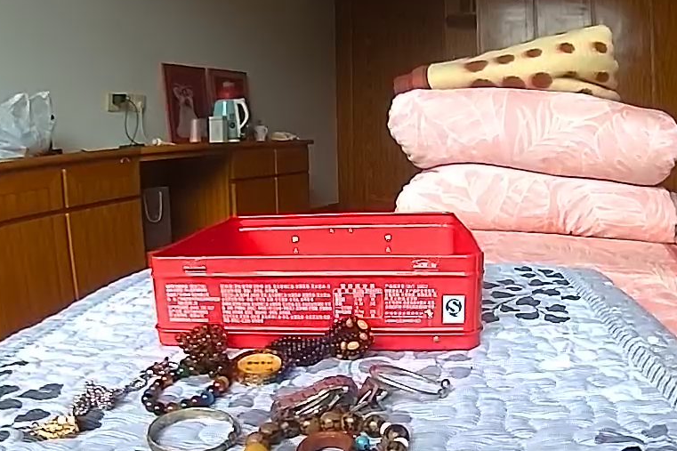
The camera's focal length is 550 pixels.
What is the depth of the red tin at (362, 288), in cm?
40.3
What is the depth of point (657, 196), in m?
1.070
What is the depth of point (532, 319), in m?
0.449
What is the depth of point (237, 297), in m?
0.381
